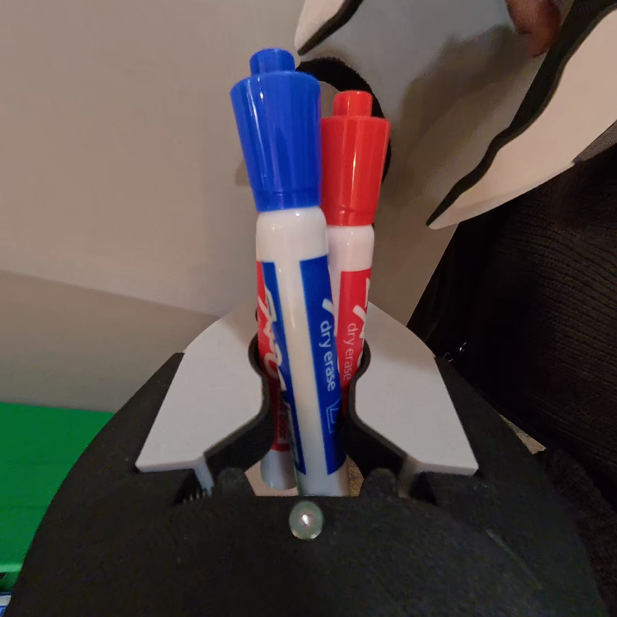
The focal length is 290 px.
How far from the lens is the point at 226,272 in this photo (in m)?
0.184

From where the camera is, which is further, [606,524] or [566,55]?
[606,524]

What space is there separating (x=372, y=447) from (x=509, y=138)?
0.123 m

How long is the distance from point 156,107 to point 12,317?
13.9cm

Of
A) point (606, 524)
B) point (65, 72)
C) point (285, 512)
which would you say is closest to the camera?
point (285, 512)

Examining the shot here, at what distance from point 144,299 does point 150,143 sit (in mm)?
85

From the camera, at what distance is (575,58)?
94 mm

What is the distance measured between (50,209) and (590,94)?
0.232 meters

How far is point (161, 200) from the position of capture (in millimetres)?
164

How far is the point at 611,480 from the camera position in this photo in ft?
0.631

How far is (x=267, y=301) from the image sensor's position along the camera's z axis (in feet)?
0.240

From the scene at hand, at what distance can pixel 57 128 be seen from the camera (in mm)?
145

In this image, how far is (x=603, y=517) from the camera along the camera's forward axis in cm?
17.3

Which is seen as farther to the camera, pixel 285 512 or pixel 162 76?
pixel 162 76

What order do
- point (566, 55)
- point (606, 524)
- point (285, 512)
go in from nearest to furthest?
point (285, 512) < point (566, 55) < point (606, 524)

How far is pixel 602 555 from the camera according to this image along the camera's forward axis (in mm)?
161

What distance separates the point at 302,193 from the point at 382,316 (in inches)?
2.51

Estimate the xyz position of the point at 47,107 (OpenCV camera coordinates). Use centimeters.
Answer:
(-12.1, -9.3, 14.2)

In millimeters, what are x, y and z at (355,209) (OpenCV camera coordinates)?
(12, -24, 73)

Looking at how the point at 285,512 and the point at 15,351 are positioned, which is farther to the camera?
the point at 15,351

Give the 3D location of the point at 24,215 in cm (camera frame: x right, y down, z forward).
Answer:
(-14.4, -4.7, 15.2)

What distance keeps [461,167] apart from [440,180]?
17 millimetres

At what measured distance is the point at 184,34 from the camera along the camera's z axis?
0.145 metres
